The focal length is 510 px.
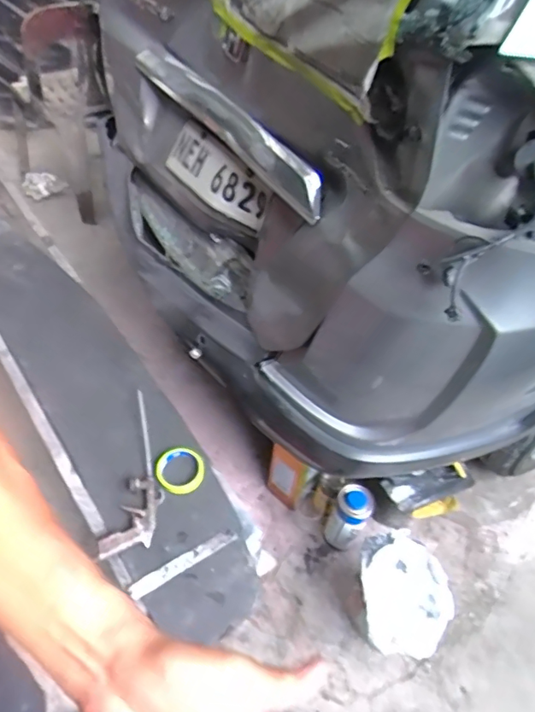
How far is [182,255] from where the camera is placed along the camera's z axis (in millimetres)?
1303

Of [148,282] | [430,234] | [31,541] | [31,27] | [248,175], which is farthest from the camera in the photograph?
[31,27]

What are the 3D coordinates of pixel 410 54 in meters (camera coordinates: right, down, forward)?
(0.167, -0.352, 0.597)

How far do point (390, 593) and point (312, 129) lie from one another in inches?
36.22

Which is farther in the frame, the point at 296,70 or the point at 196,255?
the point at 196,255

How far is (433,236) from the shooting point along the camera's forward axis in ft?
2.209

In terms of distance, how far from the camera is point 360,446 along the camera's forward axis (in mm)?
917

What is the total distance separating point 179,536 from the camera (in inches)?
37.08

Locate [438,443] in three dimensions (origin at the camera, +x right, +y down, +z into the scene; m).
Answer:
(0.311, 0.159, 0.931)

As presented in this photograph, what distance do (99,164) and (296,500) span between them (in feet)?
4.573

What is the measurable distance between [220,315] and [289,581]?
66.4 centimetres

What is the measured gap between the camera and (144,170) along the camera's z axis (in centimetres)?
137.7

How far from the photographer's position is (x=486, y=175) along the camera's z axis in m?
0.711

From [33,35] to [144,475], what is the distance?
1.441m

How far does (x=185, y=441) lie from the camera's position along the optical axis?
105.9 cm

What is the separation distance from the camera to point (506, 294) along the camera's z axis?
64.5cm

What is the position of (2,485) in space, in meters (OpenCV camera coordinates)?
(-0.168, 0.082, 0.324)

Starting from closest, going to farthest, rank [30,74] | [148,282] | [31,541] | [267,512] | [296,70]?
[31,541], [296,70], [148,282], [267,512], [30,74]

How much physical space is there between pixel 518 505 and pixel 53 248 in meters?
1.446

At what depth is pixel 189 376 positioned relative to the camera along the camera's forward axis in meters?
1.582

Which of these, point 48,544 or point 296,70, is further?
point 296,70

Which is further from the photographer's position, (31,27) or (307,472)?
(31,27)

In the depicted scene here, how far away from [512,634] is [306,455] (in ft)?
2.231
